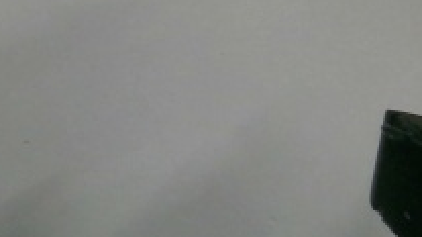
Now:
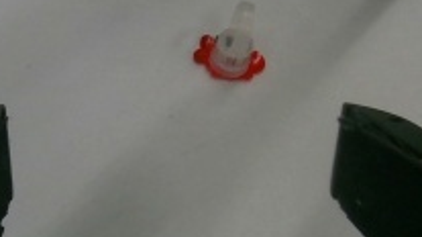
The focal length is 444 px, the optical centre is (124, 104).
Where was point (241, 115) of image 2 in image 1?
out of view
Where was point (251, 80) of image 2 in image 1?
out of view
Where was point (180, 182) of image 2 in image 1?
out of view
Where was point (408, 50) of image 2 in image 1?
out of view
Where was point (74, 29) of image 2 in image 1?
out of view
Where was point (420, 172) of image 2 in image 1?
on the gripper
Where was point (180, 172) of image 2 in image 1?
out of view
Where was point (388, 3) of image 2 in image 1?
out of view
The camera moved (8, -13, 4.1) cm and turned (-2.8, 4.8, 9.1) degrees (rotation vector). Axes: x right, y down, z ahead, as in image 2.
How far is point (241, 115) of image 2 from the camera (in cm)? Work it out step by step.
Match in image 1: out of view, so can't triangulate
Depth by eye ≈ 17.5 cm
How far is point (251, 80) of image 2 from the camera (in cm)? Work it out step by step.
Match in image 1: out of view, so can't triangulate
Depth by eye ≈ 18.3 cm
